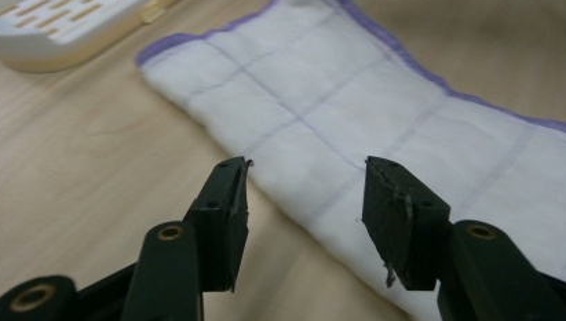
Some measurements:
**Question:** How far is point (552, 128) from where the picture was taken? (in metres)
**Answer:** Around 0.179 metres.

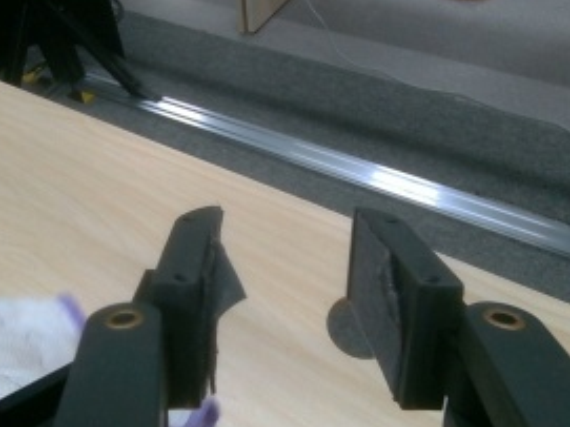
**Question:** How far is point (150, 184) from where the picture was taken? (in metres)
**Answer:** Around 0.417 metres.

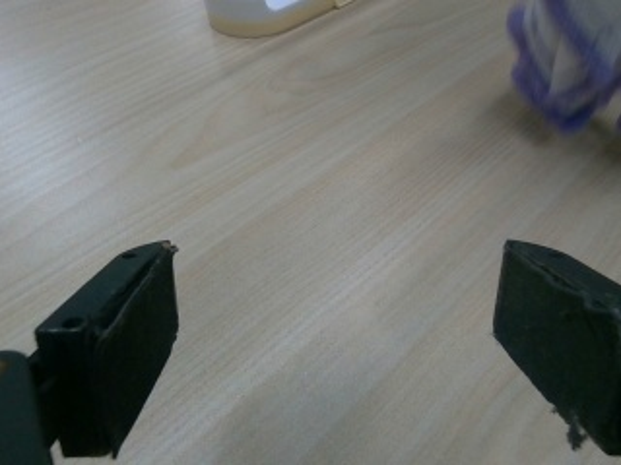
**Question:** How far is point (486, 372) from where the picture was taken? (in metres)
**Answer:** Around 0.137 metres.

